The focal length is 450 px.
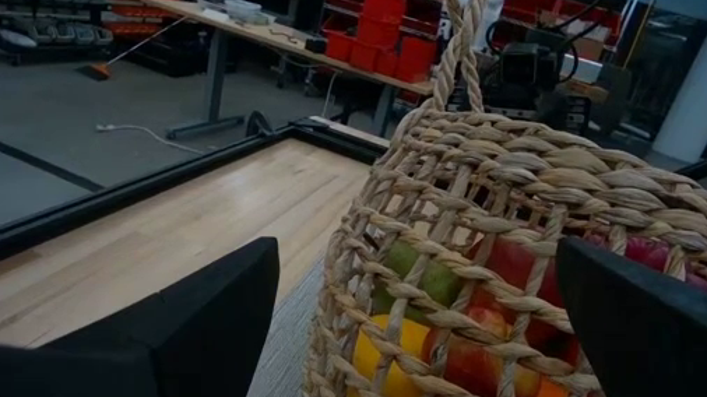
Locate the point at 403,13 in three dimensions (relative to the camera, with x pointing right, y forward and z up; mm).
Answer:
(256, 2258, 945)

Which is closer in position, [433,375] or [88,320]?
[433,375]

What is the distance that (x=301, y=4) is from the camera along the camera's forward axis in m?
4.488

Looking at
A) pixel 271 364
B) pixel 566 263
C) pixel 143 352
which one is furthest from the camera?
pixel 271 364

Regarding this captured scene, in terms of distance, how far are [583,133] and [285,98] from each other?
12.880ft

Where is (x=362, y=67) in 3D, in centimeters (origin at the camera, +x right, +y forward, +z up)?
(5.2, 236.2, 68.9)

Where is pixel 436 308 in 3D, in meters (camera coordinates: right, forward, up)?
(0.033, 0.178, -0.043)

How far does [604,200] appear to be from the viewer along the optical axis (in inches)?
6.53

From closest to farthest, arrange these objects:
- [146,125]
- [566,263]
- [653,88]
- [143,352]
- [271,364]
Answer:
[143,352] → [566,263] → [271,364] → [146,125] → [653,88]

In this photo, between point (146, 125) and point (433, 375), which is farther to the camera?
point (146, 125)

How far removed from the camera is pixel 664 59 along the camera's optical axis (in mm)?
4089

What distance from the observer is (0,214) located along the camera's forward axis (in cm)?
187.8

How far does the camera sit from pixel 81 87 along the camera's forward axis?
3434mm

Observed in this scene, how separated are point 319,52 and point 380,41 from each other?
0.378 meters

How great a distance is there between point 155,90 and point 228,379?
414.6 centimetres

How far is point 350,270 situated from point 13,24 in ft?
14.790

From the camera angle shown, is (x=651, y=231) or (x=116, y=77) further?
(x=116, y=77)

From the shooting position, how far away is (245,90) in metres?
4.192

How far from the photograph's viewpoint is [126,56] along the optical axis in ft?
13.979

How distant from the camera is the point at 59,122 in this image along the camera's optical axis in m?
2.813

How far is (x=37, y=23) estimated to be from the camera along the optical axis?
3.641 m

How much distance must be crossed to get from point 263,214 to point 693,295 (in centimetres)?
52.3

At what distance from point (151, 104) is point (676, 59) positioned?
15.415 ft
